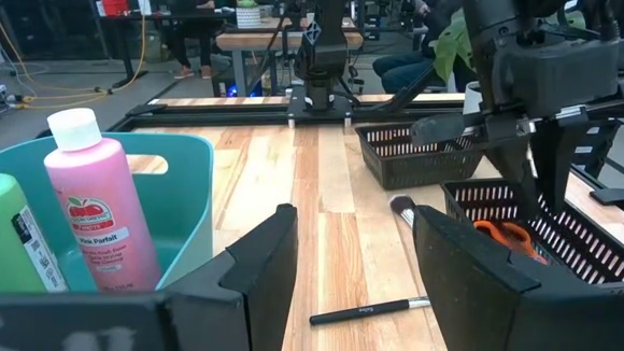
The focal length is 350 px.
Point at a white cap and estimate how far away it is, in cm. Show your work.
Location: (72, 123)
Edge pixels: (68, 110), (80, 149)
Size in pixels = √((80 − 68)² + (149 − 110)²) = 41 px
Actual size ≈ 3.0 cm
Depth = focal length × actual size / size in pixels = 350 × 3.0 / 41 = 25.6 cm
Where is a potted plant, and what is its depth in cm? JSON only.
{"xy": [246, 5], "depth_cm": 193.0}
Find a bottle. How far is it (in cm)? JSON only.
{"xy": [86, 166], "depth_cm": 23.8}
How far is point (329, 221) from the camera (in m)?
0.403
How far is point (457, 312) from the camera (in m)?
0.079
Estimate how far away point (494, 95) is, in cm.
26.8
